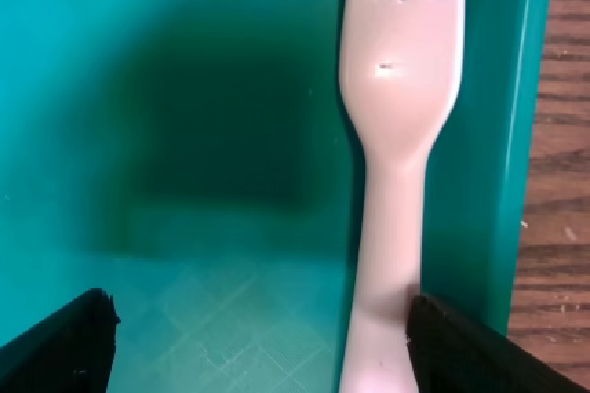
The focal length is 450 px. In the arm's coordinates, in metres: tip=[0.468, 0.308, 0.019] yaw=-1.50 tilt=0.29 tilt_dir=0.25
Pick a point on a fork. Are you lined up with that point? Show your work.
Fork: pixel (400, 31)
Where the gripper would land: (264, 280)
Gap right in the image ≈ 0.029 m
Gap up in the image ≈ 0.060 m
Image right, in the arm's axes = (cos(yaw), sin(yaw)) = (cos(-1.50), sin(-1.50)) = (0.071, -0.997)
Image up, in the arm's axes = (-sin(yaw), cos(yaw)) = (0.997, 0.071)
Move = gap right × image right + gap up × image up = 0.029 × (0.071, -0.997) + 0.060 × (0.997, 0.071) = (0.062, -0.025) m
Target = tip + move = (0.468, 0.308) + (0.062, -0.025) = (0.530, 0.283) m
Length of the move = √(0.062² + (-0.025)²) = 0.067 m
Lined up (within 0.02 m)? 0.067 ≥ 0.02, so no
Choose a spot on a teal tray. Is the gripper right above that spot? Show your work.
Teal tray: pixel (88, 134)
Where the gripper would land: (264, 280)
Gap right in the image ≈ -0.044 m
Gap up in the image ≈ 0.036 m
Image right, in the arm's axes = (cos(yaw), sin(yaw)) = (cos(-1.50), sin(-1.50)) = (0.071, -0.997)
Image up, in the arm's axes = (-sin(yaw), cos(yaw)) = (0.997, 0.071)
Move = gap right × image right + gap up × image up = -0.044 × (0.071, -0.997) + 0.036 × (0.997, 0.071) = (0.033, 0.046) m
Target = tip + move = (0.468, 0.308) + (0.033, 0.046) = (0.501, 0.354) m
Length of the move = √(0.033² + 0.046²) = 0.057 m
Lined up (within 0.02 m)? 0.057 ≥ 0.02, so no
